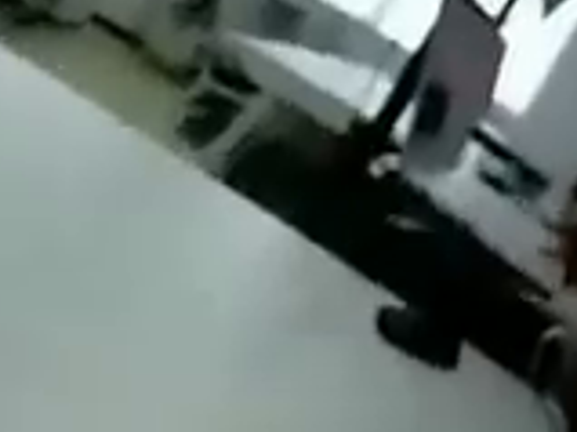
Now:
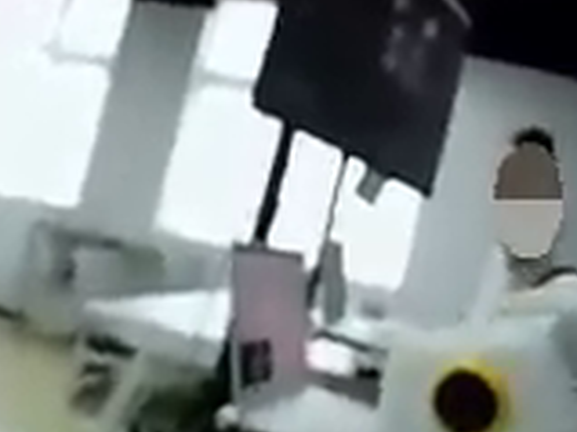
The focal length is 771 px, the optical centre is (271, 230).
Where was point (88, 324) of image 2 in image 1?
[220, 55]
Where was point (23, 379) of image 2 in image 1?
[130, 99]
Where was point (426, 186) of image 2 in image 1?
out of view
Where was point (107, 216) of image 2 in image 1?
out of view
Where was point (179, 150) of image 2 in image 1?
out of view
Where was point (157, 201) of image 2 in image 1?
out of view
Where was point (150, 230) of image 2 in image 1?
out of view
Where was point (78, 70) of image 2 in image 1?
out of view
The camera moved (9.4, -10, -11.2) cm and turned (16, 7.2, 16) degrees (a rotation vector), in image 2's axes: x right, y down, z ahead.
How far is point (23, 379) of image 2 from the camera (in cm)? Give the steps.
In image 1: (130, 99)
Lens distortion: too large to triangulate
Depth by eye: about 384.9 cm
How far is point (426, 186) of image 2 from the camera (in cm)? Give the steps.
In image 1: out of view, so can't triangulate
Depth by eye: about 137.5 cm
